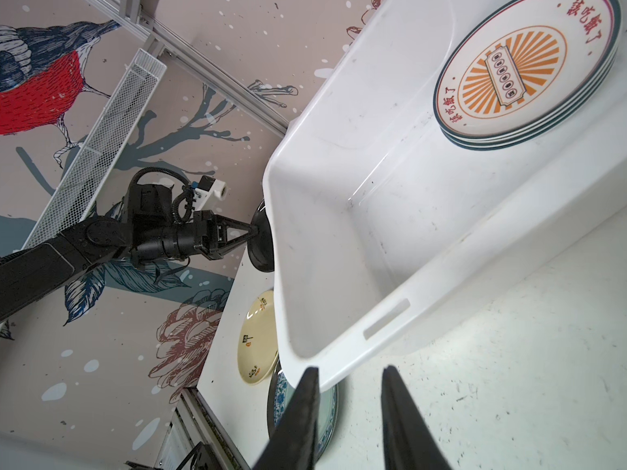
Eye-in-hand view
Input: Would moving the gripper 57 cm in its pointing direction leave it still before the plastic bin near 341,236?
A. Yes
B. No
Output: B.
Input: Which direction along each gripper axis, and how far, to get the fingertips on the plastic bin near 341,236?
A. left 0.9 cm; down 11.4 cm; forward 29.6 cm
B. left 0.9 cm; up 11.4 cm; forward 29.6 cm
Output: A.
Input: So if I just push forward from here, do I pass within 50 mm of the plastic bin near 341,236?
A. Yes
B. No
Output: B.
